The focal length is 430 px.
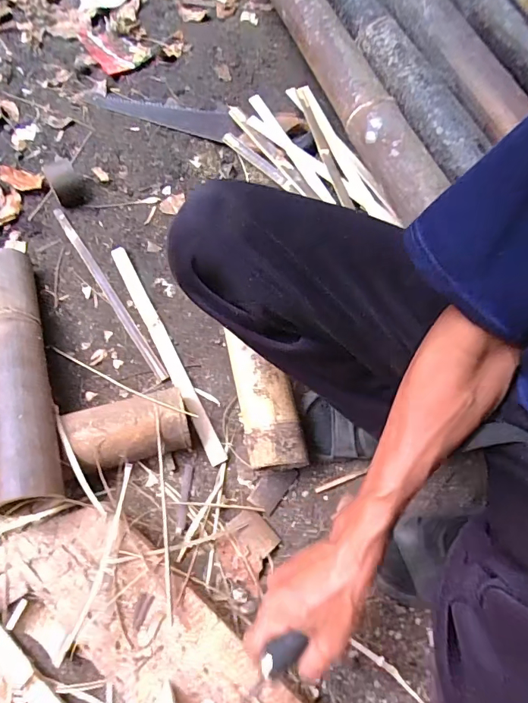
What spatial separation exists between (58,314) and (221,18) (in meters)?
0.90

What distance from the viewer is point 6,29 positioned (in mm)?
916

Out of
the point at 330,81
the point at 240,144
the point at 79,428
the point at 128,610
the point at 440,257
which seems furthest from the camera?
the point at 240,144

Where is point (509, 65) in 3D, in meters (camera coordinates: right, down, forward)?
(0.431, -0.512, 0.793)

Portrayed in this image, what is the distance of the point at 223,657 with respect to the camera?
1.572ft

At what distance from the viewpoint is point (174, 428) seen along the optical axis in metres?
0.56

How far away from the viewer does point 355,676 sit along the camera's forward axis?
536mm

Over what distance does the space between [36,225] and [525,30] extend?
94.5 cm

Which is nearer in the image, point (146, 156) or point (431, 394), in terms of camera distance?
point (431, 394)

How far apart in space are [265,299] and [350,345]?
0.316 feet

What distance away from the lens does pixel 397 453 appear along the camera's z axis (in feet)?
1.25

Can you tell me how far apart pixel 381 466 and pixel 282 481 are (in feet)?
0.85

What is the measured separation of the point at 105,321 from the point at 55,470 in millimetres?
265

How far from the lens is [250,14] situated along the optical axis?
1.04 m

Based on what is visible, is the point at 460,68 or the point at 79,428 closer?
the point at 79,428

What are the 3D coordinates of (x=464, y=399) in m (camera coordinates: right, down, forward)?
(0.158, 0.037, 0.366)

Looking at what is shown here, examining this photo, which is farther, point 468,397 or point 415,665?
point 415,665

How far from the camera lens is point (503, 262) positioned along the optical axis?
0.954 ft

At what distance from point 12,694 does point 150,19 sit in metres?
1.34

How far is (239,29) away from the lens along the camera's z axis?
3.343 ft

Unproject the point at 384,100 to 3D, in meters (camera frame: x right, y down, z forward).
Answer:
(0.201, -0.433, 0.745)

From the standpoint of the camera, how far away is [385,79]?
2.579 feet

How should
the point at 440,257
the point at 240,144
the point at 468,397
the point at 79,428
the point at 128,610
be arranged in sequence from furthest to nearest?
the point at 240,144 → the point at 79,428 → the point at 128,610 → the point at 468,397 → the point at 440,257
